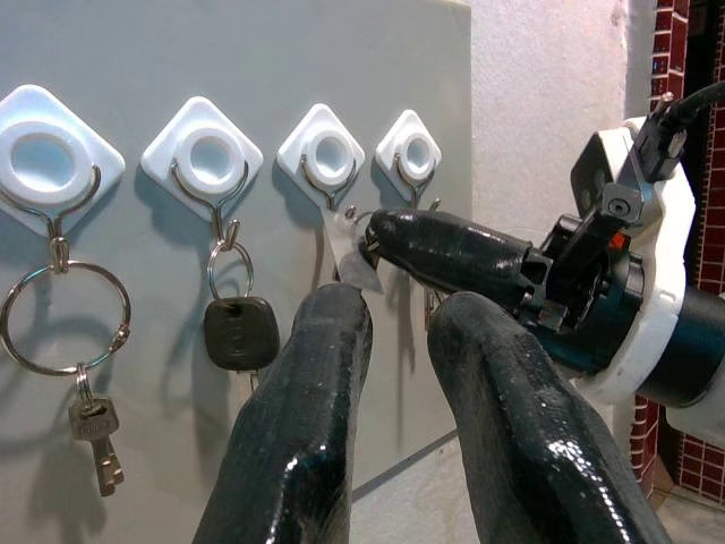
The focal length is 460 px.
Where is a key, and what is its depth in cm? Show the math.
Position in the image: (240, 323)
Edges: (204, 334), (278, 334)
Span in pixels = 278 - 204 = 74 px
Actual span ~ 3.1 cm
Depth = focal length * actual span / span in pixels = 460 * 3.1 / 74 = 19.3 cm
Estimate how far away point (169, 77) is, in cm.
18.1
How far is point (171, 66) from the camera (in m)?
0.181
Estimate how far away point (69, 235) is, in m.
0.166
